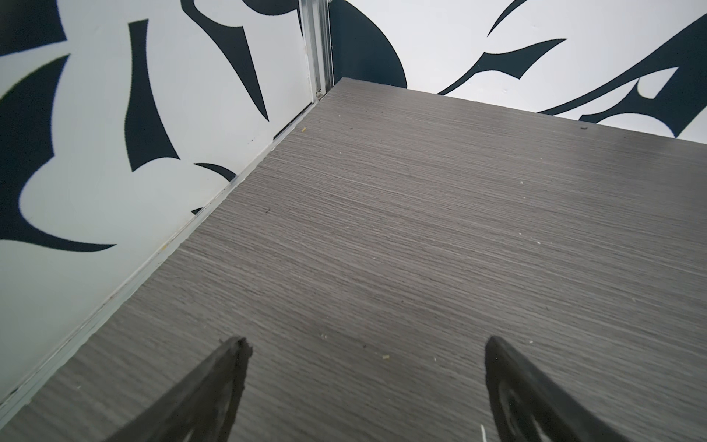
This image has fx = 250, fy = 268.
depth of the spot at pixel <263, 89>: 349 millimetres
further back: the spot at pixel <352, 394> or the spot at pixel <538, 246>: the spot at pixel <538, 246>
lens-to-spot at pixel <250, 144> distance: 354 millimetres
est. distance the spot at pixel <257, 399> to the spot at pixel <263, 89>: 344 millimetres
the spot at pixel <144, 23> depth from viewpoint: 207 millimetres
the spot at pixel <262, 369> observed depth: 149 millimetres
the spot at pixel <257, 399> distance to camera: 140 millimetres
